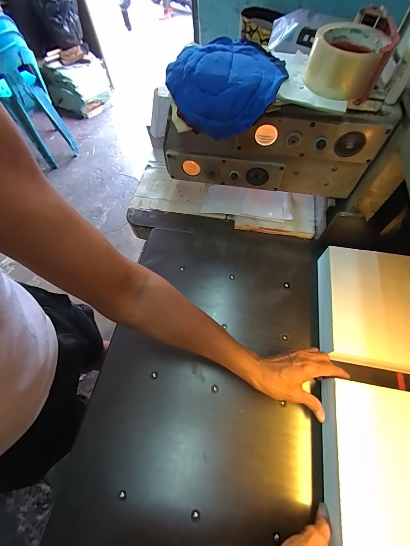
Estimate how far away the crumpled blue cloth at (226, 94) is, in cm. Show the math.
Edge pixels: (255, 43), (186, 124)
True size ≈ 16.6 cm
Apparent size = √((255 - 186)² + (124 - 43)²) = 106 px
Focal length ≈ 240 px
Distance from the camera = focal length × true size / apparent size = 240 × 16.6 / 106 = 37.6 cm
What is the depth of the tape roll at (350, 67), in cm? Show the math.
Edge pixels: (358, 23), (330, 99)
True size ≈ 11.1 cm
Apparent size = √((358 - 330)² + (99 - 23)²) = 81 px
Distance from the camera = focal length × true size / apparent size = 240 × 11.1 / 81 = 32.9 cm
